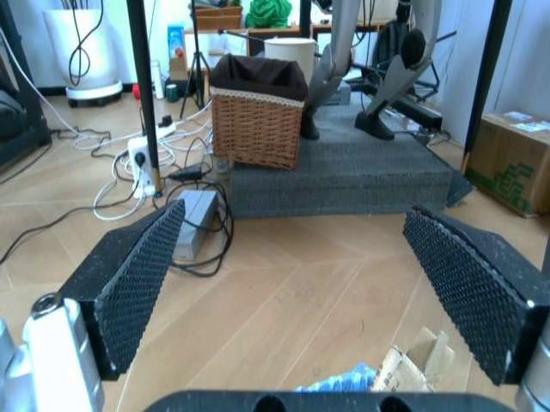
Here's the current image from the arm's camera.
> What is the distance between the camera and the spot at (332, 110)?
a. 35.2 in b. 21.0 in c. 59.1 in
c
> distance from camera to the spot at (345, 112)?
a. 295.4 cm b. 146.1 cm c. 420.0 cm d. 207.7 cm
b
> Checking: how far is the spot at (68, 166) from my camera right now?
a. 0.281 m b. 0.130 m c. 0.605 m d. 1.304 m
d
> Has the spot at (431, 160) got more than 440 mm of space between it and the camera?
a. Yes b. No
a
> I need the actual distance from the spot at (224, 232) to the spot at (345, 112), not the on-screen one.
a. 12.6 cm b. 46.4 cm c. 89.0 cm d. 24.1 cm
c
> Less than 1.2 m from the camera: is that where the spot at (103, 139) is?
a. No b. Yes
a
